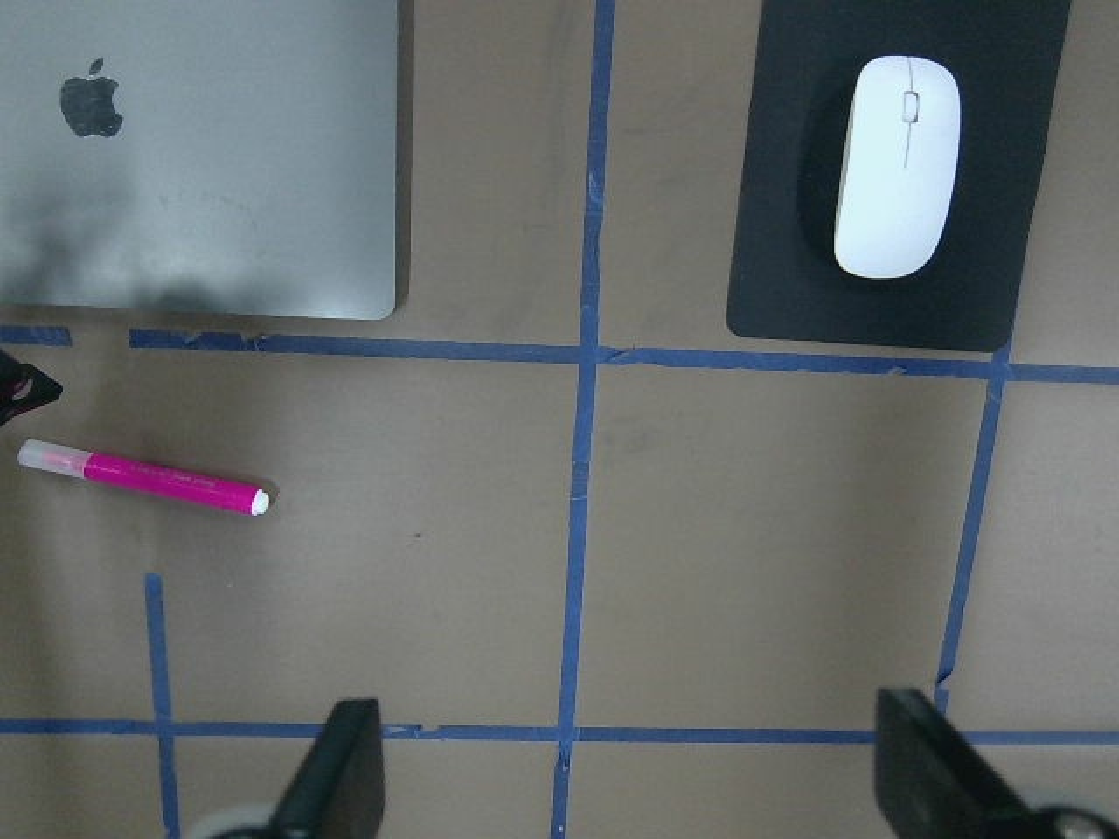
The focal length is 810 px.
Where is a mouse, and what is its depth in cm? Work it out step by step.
Position in the image: (903, 123)
Edge pixels: (884, 279), (914, 57)
Size in the image = √((914 − 884)² + (279 − 57)²) = 224 px
Real size ≈ 11.1 cm
Depth = focal length × real size / size in the image = 810 × 11.1 / 224 = 40.1 cm
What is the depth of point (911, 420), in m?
0.468
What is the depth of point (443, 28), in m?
0.405
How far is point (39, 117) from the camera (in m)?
0.400
